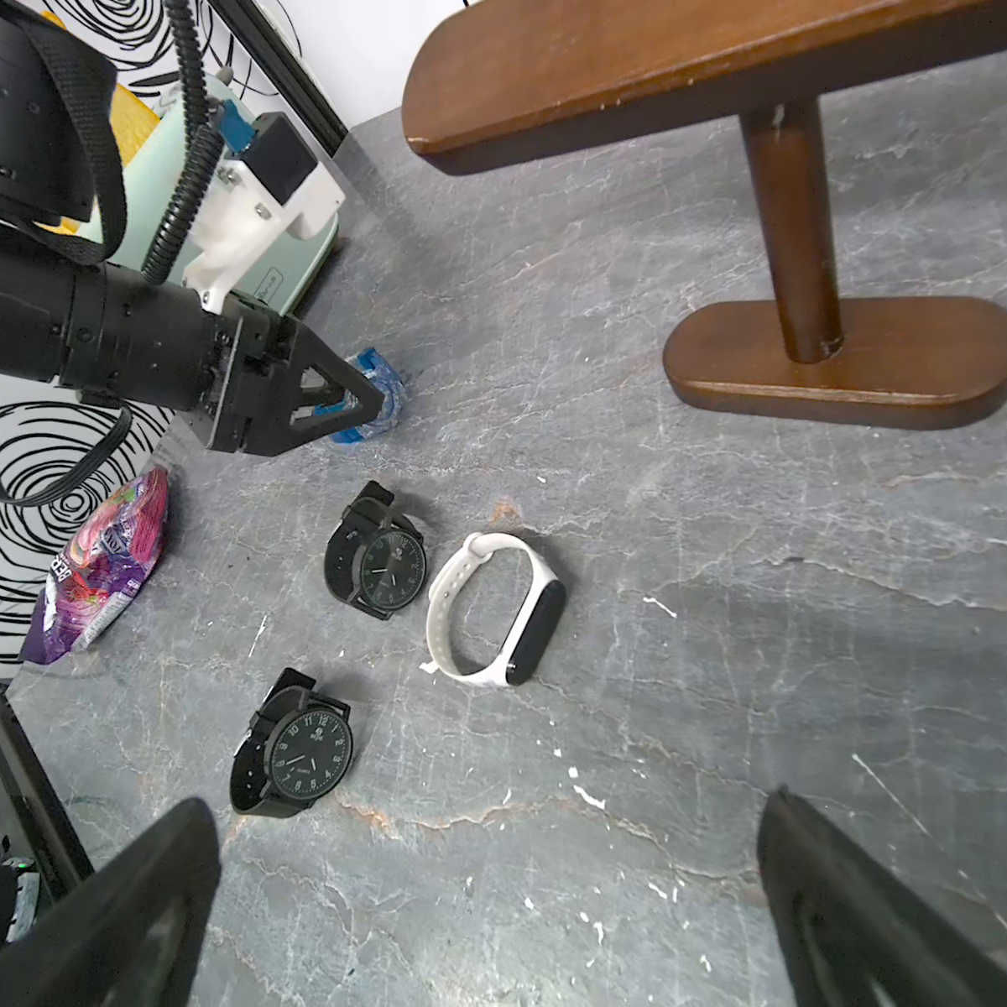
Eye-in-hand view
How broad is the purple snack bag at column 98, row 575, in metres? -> Approx. 0.069 metres
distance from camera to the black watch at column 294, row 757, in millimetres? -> Approx. 260 millimetres
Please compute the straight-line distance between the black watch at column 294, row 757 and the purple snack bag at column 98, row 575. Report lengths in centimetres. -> Approx. 30.9 centimetres
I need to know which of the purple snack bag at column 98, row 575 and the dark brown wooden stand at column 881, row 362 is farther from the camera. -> The purple snack bag
